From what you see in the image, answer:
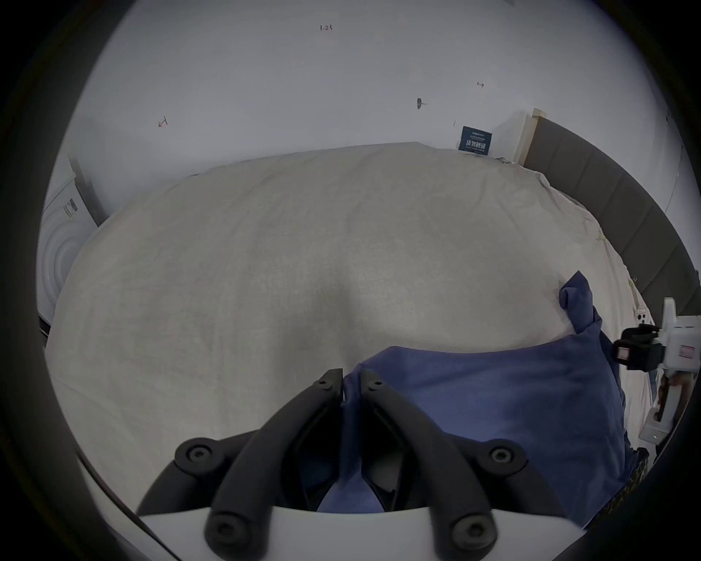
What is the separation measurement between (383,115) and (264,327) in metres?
0.797

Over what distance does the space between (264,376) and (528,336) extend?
12.57 inches

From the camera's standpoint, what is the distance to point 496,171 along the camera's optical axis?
1.804 ft

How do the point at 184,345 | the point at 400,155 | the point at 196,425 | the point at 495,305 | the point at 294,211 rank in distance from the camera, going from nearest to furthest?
1. the point at 196,425
2. the point at 184,345
3. the point at 495,305
4. the point at 294,211
5. the point at 400,155

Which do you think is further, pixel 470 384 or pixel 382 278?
pixel 382 278

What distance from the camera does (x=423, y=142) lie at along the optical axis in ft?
2.262

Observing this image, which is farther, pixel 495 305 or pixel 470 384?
pixel 495 305

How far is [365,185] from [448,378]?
0.382 meters

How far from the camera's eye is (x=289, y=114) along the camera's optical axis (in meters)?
0.547

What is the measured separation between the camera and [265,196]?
0.382 meters

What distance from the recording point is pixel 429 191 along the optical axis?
0.399m

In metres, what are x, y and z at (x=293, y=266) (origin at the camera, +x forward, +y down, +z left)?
(0.263, -0.019, 0.075)

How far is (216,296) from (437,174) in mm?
551

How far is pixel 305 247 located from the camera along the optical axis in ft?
0.930

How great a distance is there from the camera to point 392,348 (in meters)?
0.193

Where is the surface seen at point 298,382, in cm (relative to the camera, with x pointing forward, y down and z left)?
(17.7, 9.6, 4.9)

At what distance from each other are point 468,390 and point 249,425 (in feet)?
0.684

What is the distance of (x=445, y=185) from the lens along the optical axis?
42.6 centimetres

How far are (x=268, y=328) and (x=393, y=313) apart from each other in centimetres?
13.7

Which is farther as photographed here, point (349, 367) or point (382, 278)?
point (382, 278)

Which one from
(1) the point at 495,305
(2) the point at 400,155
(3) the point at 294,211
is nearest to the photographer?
(1) the point at 495,305

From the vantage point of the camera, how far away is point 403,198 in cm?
37.5

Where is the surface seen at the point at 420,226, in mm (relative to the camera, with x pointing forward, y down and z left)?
(319, -89, -113)
